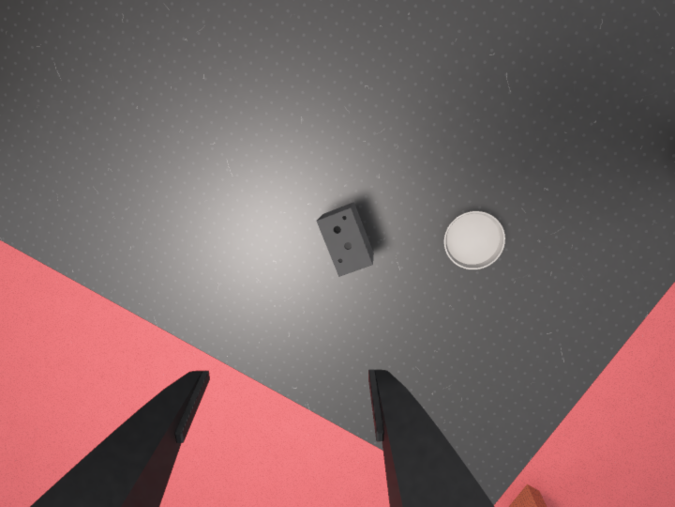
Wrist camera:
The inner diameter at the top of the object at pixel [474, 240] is 7 centimeters.
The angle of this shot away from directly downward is 14 degrees.
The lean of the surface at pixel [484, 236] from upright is 90 degrees.
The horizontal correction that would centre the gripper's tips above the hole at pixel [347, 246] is 2 centimeters.
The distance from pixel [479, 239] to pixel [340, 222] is 17 centimeters.
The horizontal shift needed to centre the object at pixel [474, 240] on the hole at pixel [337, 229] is 16 centimeters.
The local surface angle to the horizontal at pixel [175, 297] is 0 degrees.
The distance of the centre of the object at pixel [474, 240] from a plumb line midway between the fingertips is 14 centimeters.
